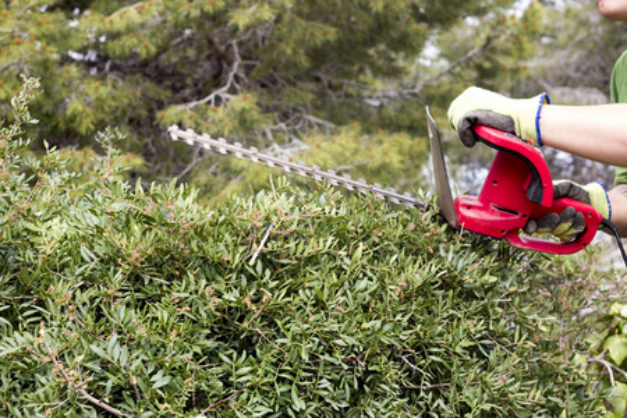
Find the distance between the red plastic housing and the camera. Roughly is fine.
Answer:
The red plastic housing sits about 1.6 m away.
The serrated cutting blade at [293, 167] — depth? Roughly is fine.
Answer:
Its depth is about 1.6 m.
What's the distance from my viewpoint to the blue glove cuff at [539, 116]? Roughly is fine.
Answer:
I'd say 1.5 m.
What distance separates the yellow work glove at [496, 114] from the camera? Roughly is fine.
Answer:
Somewhere near 1.5 m.
